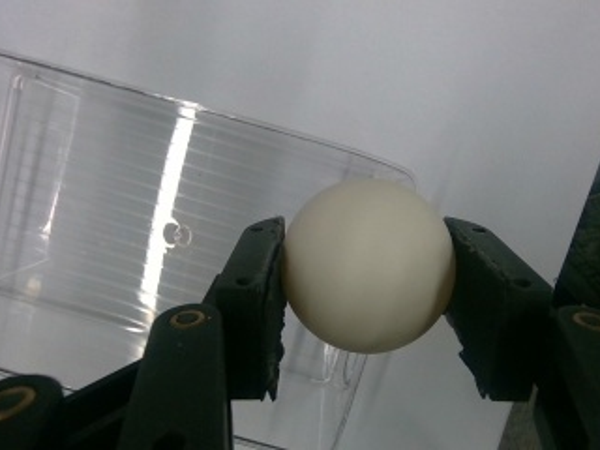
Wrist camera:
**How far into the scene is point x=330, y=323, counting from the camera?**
Roughly 77 mm

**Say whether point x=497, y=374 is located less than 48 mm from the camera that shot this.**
No

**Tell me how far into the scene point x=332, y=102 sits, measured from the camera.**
Roughly 267 mm

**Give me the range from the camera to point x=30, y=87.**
Roughly 281 mm

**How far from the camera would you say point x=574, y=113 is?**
Roughly 254 mm

